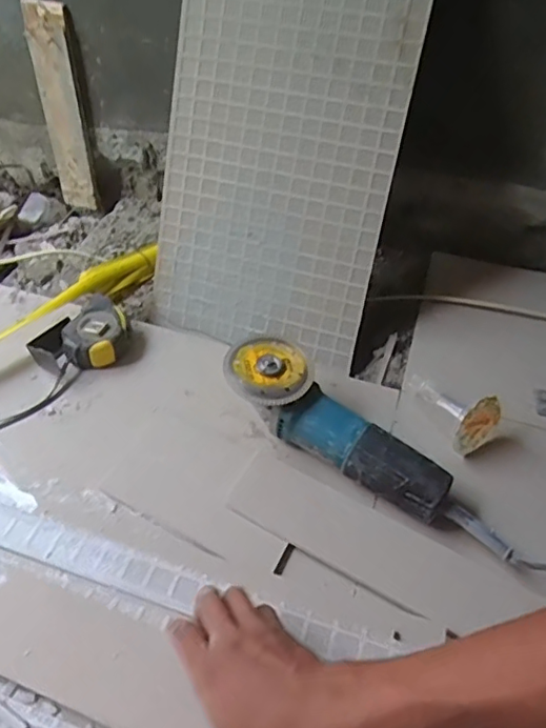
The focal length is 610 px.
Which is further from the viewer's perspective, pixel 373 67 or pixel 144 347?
pixel 144 347

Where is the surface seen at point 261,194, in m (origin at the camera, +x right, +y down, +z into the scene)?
(-0.015, -0.219, 0.773)

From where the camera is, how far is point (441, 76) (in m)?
0.811

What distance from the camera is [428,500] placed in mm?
622

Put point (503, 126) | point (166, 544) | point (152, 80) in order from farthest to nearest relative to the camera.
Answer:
1. point (152, 80)
2. point (503, 126)
3. point (166, 544)

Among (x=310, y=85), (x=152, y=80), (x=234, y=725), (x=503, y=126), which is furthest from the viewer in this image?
(x=152, y=80)

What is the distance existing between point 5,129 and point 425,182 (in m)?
0.723

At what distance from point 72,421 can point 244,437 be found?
0.206 metres

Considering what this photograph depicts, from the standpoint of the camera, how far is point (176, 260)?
2.732 feet

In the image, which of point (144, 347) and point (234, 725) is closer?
point (234, 725)

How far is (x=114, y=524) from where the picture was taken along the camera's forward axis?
0.650 metres

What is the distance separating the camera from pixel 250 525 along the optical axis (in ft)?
2.102

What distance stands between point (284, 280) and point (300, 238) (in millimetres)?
61

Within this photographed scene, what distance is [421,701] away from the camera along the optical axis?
0.386m

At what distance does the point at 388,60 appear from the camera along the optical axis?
678mm

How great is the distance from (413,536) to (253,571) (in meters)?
0.166

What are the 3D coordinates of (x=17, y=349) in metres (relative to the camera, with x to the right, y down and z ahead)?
(-0.329, -0.019, 0.776)

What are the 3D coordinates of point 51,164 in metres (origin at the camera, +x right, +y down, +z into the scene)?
(-0.396, -0.355, 1.047)

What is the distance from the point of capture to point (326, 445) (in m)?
0.657

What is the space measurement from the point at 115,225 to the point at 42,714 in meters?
0.748

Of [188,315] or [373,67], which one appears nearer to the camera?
[373,67]

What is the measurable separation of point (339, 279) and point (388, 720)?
0.509 m

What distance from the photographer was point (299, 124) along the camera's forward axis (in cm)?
73.0
